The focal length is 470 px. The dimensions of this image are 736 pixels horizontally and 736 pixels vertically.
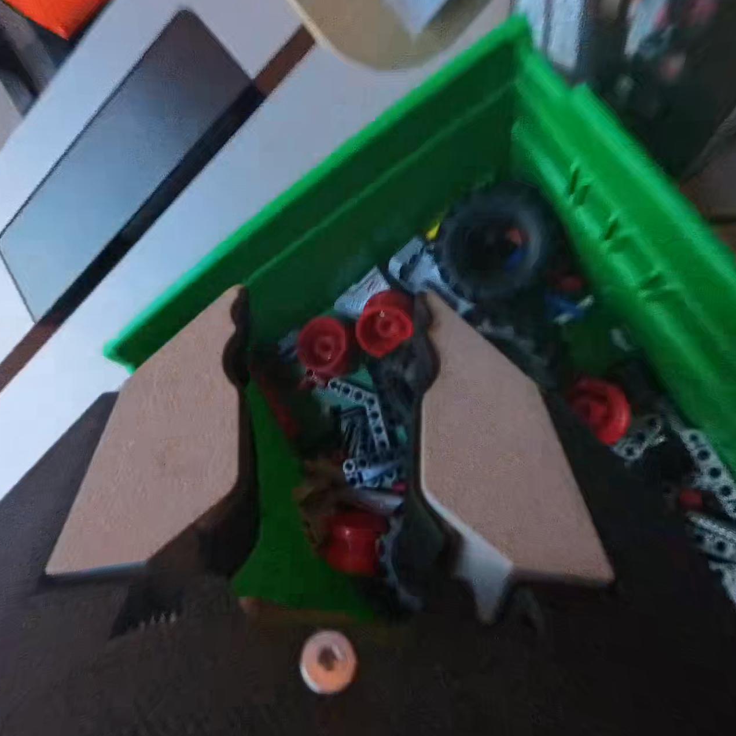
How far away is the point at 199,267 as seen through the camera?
0.18m

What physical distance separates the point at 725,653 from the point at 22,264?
18.22 inches

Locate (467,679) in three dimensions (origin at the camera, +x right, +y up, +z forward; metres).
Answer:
(0.010, -0.032, 0.052)

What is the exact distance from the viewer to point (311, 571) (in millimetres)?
239

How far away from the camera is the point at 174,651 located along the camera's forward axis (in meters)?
0.05

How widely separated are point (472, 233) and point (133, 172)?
0.26m

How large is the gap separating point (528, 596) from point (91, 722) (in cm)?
5.1

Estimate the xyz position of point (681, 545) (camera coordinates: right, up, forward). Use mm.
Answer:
(43, -24, 71)

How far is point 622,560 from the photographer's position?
2.70 inches

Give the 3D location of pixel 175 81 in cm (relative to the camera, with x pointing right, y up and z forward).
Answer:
(-14.3, 21.1, 31.6)

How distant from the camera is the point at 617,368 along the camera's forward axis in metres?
0.23

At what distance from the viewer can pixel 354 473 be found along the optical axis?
256 millimetres

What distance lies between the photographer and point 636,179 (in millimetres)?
143

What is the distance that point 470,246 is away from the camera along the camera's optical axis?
0.24m

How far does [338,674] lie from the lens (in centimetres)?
5.5

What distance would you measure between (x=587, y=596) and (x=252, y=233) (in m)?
0.16
